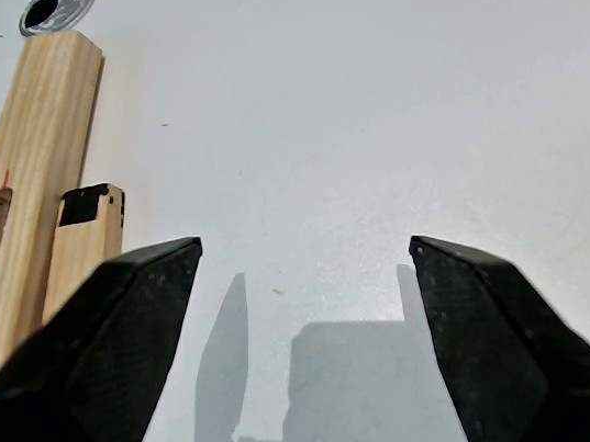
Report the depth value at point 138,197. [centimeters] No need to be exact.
16 cm
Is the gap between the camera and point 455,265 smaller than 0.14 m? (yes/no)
Yes
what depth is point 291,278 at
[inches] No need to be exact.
5 in
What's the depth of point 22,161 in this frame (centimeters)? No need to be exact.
16 cm
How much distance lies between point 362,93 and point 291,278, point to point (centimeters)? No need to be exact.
9 cm
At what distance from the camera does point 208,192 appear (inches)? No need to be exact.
6 in
